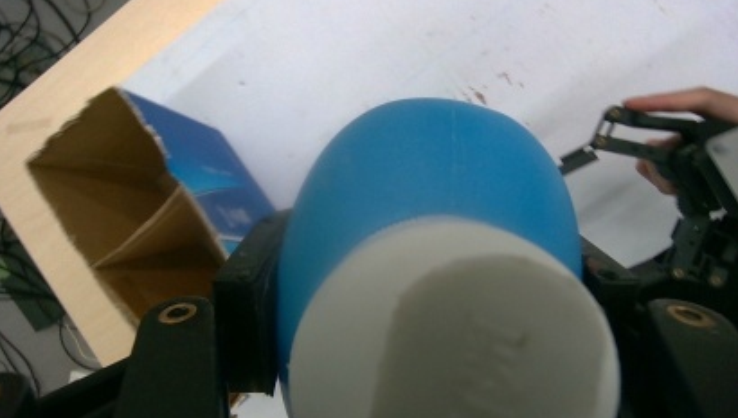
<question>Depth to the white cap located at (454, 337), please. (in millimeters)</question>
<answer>51 mm.</answer>
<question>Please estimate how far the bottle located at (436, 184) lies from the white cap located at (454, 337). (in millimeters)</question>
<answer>27 mm.</answer>
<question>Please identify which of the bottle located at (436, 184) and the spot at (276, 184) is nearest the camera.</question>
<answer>The bottle located at (436, 184).</answer>
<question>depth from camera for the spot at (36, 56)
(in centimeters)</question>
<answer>122.3 cm.</answer>
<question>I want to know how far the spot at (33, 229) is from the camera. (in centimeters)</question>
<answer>46.8 cm.</answer>
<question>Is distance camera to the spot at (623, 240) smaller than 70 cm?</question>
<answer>Yes.</answer>
